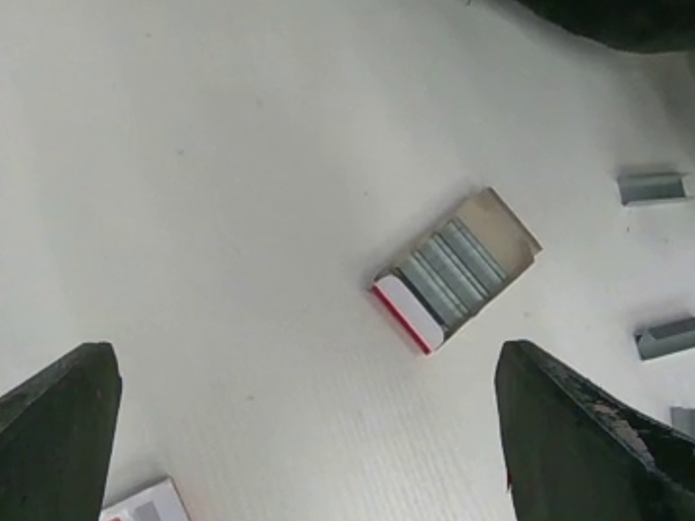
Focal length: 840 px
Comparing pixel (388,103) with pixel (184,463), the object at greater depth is pixel (388,103).
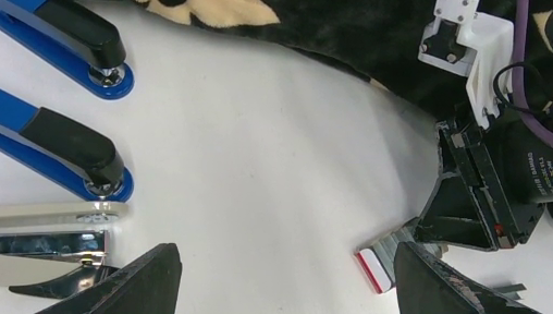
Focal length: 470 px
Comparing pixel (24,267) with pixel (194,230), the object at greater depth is pixel (194,230).
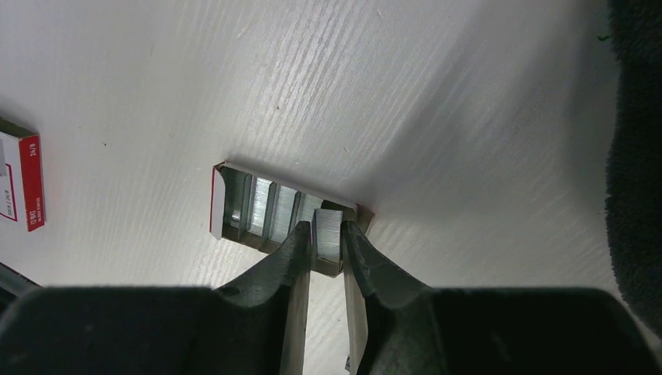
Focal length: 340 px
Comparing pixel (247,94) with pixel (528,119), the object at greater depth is pixel (247,94).
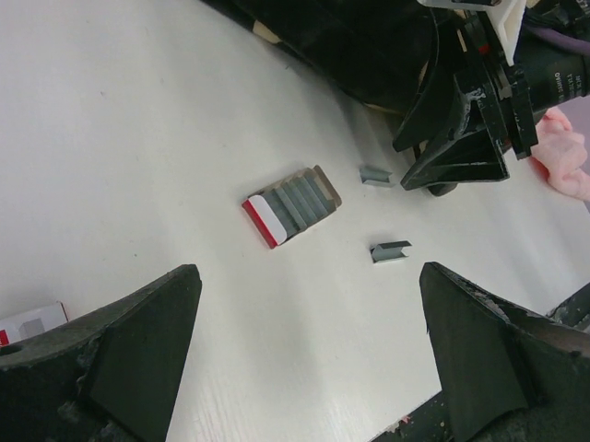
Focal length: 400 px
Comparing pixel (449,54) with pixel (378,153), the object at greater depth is pixel (378,153).
